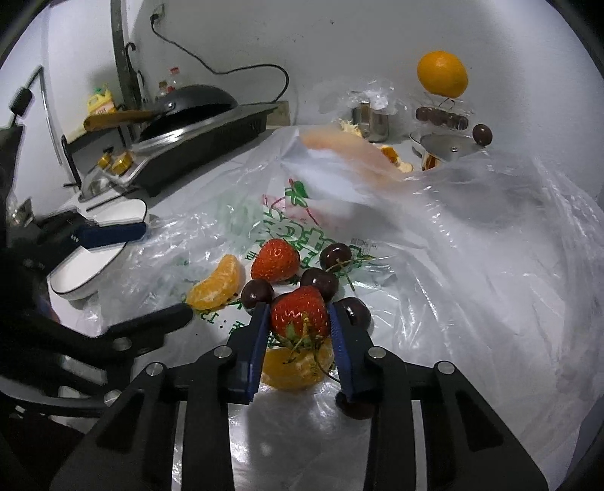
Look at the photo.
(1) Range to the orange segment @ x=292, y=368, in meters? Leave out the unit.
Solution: 0.117
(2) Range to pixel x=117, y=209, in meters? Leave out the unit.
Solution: 0.285
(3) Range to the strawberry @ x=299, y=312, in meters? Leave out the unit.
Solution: 0.113
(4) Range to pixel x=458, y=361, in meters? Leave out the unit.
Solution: 0.114
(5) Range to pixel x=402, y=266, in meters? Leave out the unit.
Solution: 0.157
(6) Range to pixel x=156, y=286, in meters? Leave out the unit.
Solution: 0.195
